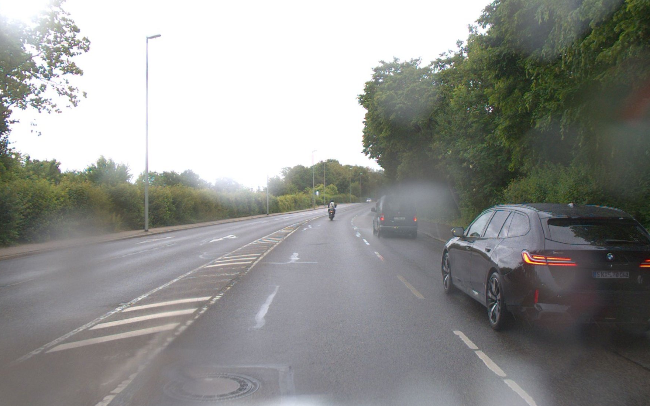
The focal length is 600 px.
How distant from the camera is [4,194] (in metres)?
21.1

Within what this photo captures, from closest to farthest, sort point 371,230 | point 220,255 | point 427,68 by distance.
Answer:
1. point 220,255
2. point 371,230
3. point 427,68

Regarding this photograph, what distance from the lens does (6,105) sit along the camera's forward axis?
2090 cm

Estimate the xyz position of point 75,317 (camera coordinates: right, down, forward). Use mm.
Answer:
(-3259, 1432, 7872)

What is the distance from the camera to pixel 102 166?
44766 mm

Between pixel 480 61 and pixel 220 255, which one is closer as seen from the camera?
pixel 220 255

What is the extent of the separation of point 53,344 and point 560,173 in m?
15.5

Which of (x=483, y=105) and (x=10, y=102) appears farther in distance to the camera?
(x=483, y=105)

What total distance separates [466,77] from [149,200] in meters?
20.5

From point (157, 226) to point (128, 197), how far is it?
15.4ft

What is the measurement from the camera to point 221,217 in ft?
177

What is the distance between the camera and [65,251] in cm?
2050

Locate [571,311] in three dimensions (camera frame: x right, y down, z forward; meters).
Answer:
(2.46, 1.03, 5.93)

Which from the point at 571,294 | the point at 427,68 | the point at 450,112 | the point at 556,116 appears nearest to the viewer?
the point at 571,294

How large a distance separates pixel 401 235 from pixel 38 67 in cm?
1493

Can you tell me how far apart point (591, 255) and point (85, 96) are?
18.4 meters

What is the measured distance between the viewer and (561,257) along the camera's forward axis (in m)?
5.96

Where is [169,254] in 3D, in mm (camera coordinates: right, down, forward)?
(-4668, 1465, 17995)

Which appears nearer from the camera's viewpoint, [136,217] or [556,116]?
[556,116]

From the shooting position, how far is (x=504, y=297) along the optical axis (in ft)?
19.7

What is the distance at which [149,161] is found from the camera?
106 ft

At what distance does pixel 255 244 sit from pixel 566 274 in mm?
15866

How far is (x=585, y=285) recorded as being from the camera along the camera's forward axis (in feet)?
19.5
